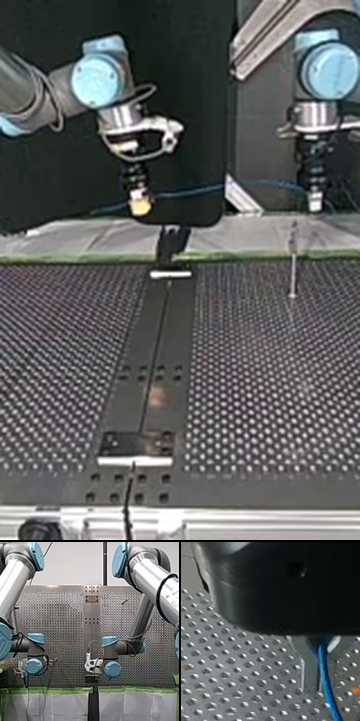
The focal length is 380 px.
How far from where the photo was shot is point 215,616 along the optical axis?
46.7 centimetres

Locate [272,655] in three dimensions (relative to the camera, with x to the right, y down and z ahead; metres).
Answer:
(0.003, 0.027, 0.426)

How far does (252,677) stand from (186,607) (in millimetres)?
131

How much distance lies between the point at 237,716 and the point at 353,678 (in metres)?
0.129

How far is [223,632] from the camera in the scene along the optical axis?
1.470 ft

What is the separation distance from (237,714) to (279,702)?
0.142 feet

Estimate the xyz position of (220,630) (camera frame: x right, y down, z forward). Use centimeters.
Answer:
(-5.7, -0.1, 44.8)

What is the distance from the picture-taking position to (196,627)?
44.9 centimetres

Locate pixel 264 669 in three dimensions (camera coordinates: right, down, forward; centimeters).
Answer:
(-0.7, 4.1, 41.3)

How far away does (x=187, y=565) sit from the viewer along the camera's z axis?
526 millimetres

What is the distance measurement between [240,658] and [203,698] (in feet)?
0.206

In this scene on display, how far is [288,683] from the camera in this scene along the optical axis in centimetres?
39.8

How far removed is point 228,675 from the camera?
15.94 inches

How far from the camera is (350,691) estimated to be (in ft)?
1.288

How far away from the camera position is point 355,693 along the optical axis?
15.36 inches

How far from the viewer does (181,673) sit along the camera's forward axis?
0.405m
